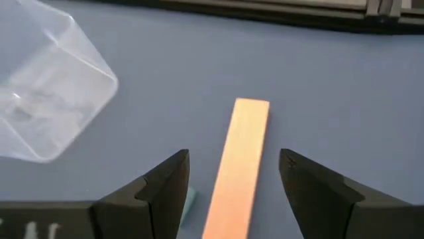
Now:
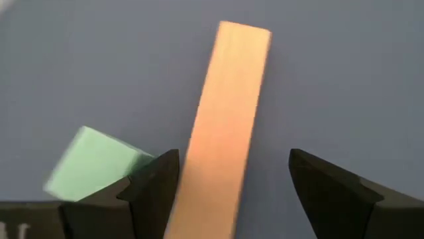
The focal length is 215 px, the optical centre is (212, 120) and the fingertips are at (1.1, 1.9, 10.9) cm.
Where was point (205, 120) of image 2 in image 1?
[224, 166]
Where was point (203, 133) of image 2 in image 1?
[225, 174]
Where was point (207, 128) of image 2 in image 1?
[226, 171]
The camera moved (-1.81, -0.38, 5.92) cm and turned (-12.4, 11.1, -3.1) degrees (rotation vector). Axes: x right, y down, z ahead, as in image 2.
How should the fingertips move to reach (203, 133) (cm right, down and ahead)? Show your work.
Match in image 1: (225, 174)
Lens distortion: small
Corrected for the turn = (225, 174) rotated by (12.4, -11.1, 3.1) degrees = (182, 126)
Parallax in x = 182 - 203 = -21 px
Pixels from centre = 182 - 212 = -30 px
Depth = (focal length × move right - pixels from centre × move ahead) / parallax = (215 × (-1.81) - (-30) × 5.92) / (-21) = (-389.15 - (-177.6)) / (-21) = -211.55 / (-21) = 10.1 cm
Right of the camera = (x - centre x) × depth / focal length = (203 - 212) × 10.1 / 215 = -0.4 cm
Down from the camera = (y - centre y) × depth / focal length = (133 - 120) × 10.1 / 215 = 0.6 cm
From the fingertips = (right, down, depth) - fingertips = (-0.4, 0.6, 10.1) - (1.1, 1.9, 10.9) = (-1.5, -1.3, -0.8) cm
Between the fingers? maybe
